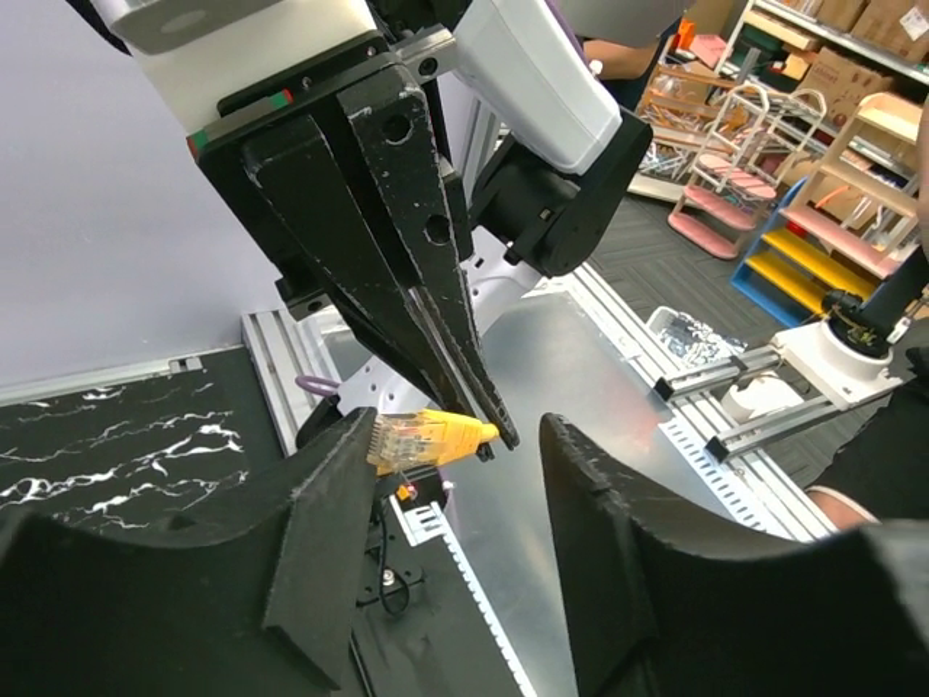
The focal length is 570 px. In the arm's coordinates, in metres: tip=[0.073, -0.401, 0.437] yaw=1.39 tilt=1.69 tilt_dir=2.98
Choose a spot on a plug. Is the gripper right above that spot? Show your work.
Plug: at (428, 436)
Going straight down, the gripper lands at: (459, 427)
Offset right in the picture ≈ -0.008 m
Offset up in the picture ≈ -0.006 m
Picture right, in the arm's axes = (cos(yaw), sin(yaw)) = (cos(1.39), sin(1.39)) = (0.180, 0.984)
Picture up, in the arm's axes = (-sin(yaw), cos(yaw)) = (-0.984, 0.180)
Move = offset right * picture right + offset up * picture up = -0.008 * (0.180, 0.984) + (-0.006) * (-0.984, 0.180) = (0.004, -0.009) m
Goal = tip + move = (0.073, -0.401) + (0.004, -0.009) = (0.077, -0.410) m
Distance to move = sqrt(0.004^2 + (-0.009)^2) = 0.010 m
Lined up (within 0.02 m)? 0.010 < 0.02, so yes
